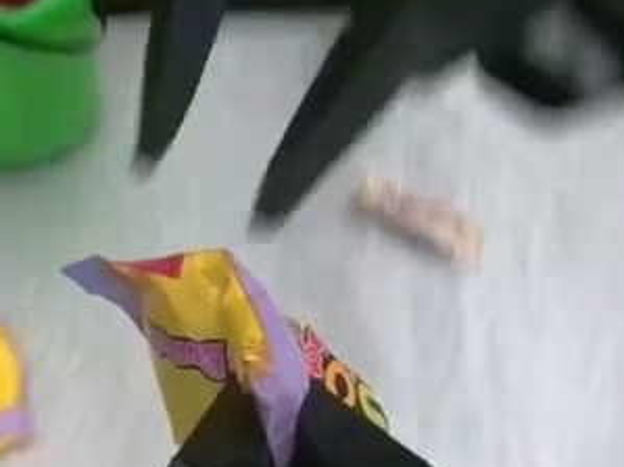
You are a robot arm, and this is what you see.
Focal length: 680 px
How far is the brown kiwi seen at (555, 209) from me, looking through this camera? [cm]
I can't see the brown kiwi here.
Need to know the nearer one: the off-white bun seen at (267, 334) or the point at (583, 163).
No off-white bun in view, so I can't say.
Can you see a yellow packet?
Yes
